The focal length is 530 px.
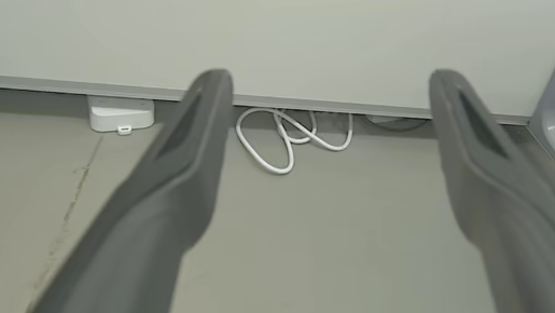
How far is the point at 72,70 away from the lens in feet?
2.57

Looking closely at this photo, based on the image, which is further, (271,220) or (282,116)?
(282,116)

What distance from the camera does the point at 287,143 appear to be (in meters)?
0.87

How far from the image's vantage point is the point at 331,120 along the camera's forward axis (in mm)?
937

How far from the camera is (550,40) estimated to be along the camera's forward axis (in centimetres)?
78.9

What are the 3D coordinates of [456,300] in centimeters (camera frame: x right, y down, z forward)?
(23.0, 18.3, 69.2)

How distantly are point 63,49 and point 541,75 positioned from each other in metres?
0.75

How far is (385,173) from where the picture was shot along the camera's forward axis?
854mm

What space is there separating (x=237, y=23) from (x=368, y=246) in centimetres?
35.9

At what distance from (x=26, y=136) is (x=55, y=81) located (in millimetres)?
90

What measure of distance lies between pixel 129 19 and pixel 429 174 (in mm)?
520

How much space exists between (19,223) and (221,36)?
342mm

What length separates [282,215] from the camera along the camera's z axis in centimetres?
76.4

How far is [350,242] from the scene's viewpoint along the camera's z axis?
2.441ft

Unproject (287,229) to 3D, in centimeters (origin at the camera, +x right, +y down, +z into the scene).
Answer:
(1.7, 9.6, 74.9)

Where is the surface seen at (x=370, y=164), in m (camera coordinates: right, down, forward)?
(0.153, 0.014, 0.865)

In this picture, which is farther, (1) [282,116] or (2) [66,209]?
(1) [282,116]

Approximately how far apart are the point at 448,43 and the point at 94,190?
1.806ft

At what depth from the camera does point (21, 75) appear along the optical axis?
783mm

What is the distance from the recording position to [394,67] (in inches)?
31.83
